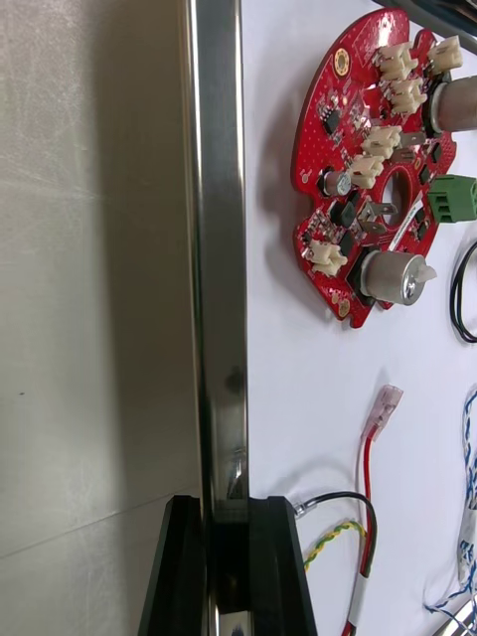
Operator: What distance separates the spot at (108, 383) from the camera?
A. 6.0cm B. 11.1cm
Robot: B
Operator: the spot at (172, 30) or the spot at (123, 628) nearer to camera
A. the spot at (172, 30) B. the spot at (123, 628)
Robot: A
Operator: Camera distance of the board at (372, 168)?
A. 21.3cm B. 6.2cm C. 11.5cm D. 39.4cm
Robot: C
